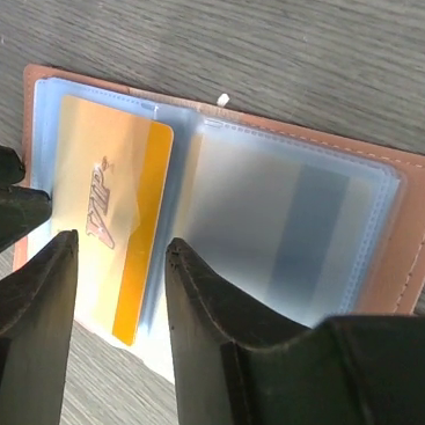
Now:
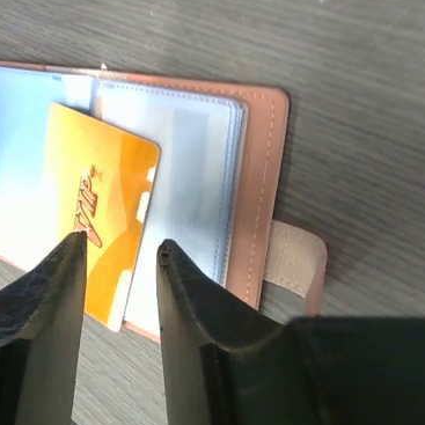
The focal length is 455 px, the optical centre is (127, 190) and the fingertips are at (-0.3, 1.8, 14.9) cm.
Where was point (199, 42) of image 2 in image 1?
[373, 77]
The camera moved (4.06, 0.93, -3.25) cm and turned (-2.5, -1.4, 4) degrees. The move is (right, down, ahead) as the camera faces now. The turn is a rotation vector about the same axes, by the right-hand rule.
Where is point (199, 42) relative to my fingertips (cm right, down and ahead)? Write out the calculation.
Same point in image 1: (373, 77)
Lens distortion: small
Corrected for the turn = (373, 77) rotated by (2.5, 1.4, -4) degrees = (381, 36)
Shift in x = 381 − 199 = 182 px
Pixels from centre = 381 − 127 = 254 px
Depth = (focal length × move right − pixels from centre × move ahead) / shift = (455 × 4.06 − 254 × (-3.25)) / 182 = (1847.3 − (-825.5)) / 182 = 2672.8 / 182 = 14.7 cm
Right of the camera = (x − centre x) × depth / focal length = (199 − 127) × 14.7 / 455 = 2.3 cm
Down from the camera = (y − centre y) × depth / focal length = (42 − 190) × 14.7 / 455 = -4.8 cm
Offset = (right, down, depth) − fingertips = (2.3, -4.8, 14.7) − (-0.3, 1.8, 14.9) = (2.6, -6.6, -0.2) cm
If I closed now, would that point be between the fingertips? no
